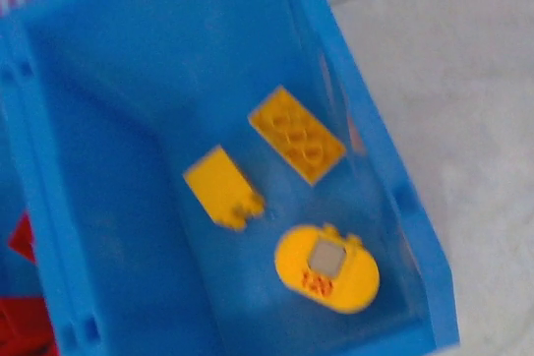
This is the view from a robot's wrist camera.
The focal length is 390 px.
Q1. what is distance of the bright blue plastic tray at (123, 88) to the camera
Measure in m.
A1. 0.250

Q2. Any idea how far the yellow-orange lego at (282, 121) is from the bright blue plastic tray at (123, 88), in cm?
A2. 10.6

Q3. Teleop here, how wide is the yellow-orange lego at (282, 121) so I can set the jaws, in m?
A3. 0.033

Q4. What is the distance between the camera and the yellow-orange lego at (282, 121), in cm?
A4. 25.6

